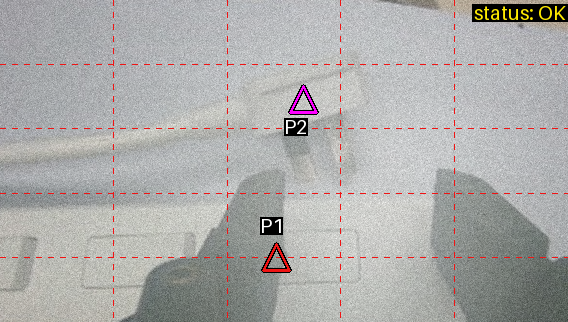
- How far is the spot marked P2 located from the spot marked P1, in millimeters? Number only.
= 51
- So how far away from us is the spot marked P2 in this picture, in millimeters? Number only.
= 119
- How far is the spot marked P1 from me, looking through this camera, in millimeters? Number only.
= 84
